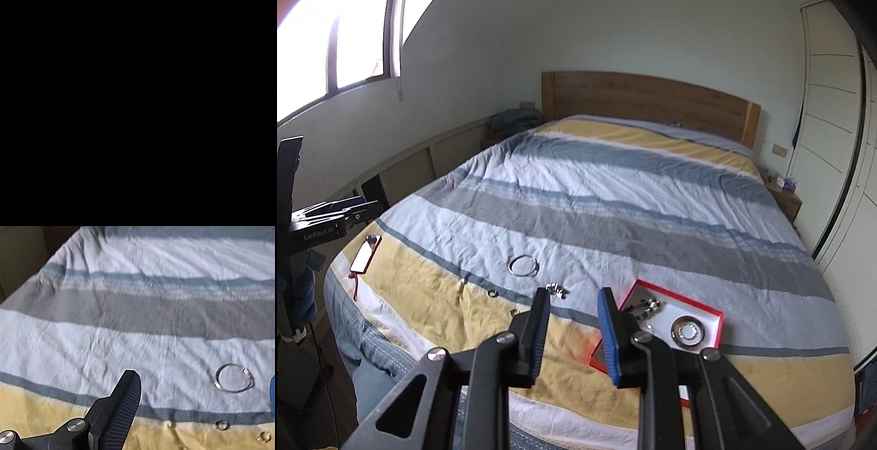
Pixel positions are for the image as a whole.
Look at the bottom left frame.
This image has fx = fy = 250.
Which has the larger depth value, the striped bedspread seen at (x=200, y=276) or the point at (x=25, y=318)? The striped bedspread seen at (x=200, y=276).
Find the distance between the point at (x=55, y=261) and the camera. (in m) 0.826 m.
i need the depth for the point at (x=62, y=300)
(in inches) 26.9 in.
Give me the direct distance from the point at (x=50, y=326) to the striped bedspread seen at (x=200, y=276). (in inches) 17.6 in.
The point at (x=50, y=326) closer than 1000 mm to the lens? Yes.
